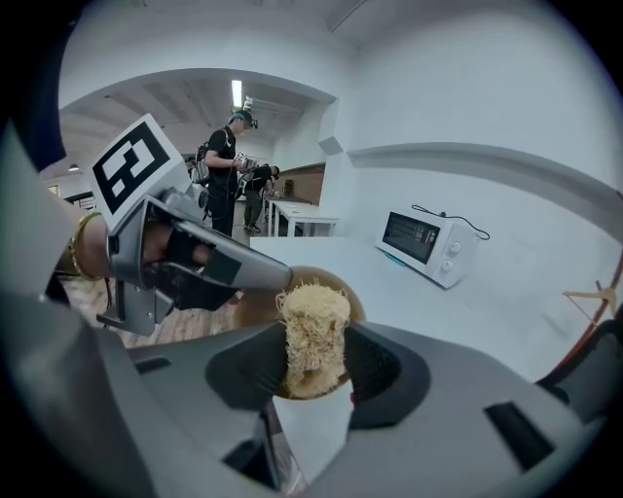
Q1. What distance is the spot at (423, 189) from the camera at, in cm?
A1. around 89.5 cm

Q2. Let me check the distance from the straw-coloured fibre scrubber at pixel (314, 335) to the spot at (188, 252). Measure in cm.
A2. around 10.5 cm

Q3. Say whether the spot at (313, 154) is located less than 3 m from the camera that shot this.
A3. yep

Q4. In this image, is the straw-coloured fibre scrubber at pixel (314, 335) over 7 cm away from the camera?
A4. yep

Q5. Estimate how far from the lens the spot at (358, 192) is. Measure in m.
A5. around 1.530 m

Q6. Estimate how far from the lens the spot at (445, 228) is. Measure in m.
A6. around 0.432 m

